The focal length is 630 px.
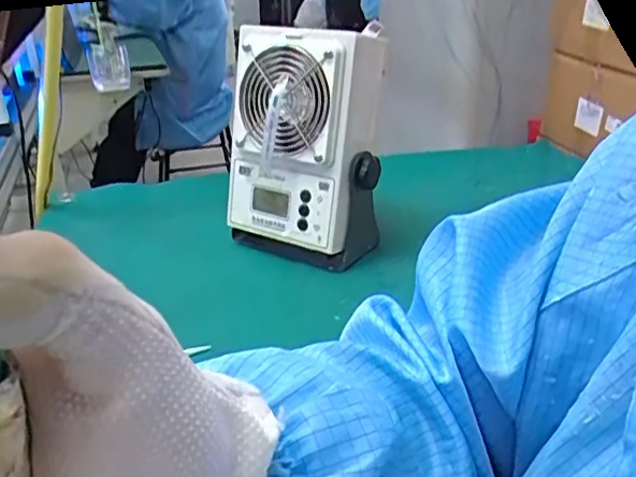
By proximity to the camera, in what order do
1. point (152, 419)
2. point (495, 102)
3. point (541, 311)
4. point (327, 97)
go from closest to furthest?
point (152, 419), point (541, 311), point (327, 97), point (495, 102)

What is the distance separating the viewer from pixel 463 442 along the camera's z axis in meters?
0.29

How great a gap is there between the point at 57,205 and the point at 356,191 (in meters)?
0.44

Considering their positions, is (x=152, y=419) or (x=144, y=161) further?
(x=144, y=161)

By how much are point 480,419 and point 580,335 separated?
0.07 metres

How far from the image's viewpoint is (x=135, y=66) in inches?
59.13

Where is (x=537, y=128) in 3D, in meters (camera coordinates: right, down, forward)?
(0.662, -0.332, 1.885)

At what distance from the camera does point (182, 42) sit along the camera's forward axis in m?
2.24

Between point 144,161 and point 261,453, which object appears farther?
point 144,161

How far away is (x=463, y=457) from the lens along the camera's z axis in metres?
0.29

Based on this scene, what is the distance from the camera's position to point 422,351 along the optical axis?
12.21 inches

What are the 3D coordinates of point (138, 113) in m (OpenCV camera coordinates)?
(-0.693, -0.482, 2.409)

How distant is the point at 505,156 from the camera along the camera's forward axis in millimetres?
1020

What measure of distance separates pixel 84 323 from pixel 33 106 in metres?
1.25

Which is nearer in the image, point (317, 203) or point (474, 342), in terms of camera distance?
point (474, 342)

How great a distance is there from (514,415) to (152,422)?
202mm

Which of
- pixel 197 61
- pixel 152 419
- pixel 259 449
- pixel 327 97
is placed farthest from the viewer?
pixel 197 61

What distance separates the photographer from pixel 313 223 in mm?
682

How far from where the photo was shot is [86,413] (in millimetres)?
132

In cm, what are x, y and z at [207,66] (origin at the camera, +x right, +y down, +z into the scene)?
(-46.2, -72.3, 262.2)

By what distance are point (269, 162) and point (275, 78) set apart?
89mm

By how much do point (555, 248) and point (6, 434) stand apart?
231 mm

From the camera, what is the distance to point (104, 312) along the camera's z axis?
0.12 meters
